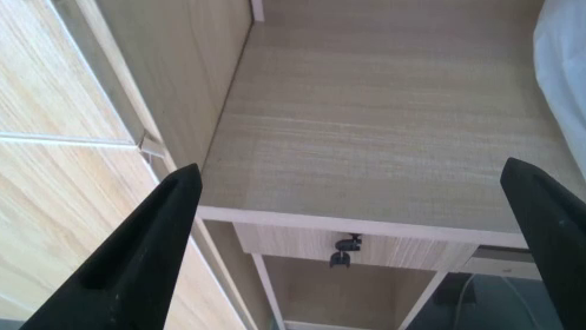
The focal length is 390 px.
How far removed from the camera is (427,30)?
552 millimetres

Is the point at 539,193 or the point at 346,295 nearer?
the point at 539,193

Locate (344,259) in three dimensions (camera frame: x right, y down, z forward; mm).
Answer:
(59, 107, 425)

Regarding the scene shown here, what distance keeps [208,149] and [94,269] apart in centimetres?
34.6

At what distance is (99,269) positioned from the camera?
8.7 cm

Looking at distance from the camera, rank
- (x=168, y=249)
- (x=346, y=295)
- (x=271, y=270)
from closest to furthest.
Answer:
(x=168, y=249)
(x=271, y=270)
(x=346, y=295)

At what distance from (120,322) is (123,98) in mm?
225

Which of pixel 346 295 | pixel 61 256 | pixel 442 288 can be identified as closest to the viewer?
pixel 61 256

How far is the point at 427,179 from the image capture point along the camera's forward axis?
15.55 inches

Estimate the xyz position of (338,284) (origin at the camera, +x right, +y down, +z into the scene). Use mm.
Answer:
(112, 288, 906)

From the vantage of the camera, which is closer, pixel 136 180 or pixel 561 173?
pixel 136 180

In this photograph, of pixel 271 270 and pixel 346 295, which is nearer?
pixel 271 270

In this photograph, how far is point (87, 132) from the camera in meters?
0.289

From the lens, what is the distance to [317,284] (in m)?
0.907

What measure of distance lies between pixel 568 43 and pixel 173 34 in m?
0.422

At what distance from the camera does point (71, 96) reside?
10.28 inches

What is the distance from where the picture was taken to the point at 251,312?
717 mm

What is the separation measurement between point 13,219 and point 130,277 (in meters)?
0.430

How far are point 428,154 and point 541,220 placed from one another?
1.062 feet

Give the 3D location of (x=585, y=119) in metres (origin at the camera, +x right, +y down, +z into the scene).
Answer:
(0.308, -0.048, 0.391)

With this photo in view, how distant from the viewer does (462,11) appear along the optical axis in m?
0.579

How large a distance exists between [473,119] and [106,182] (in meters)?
0.393

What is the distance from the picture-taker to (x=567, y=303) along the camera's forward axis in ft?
0.295
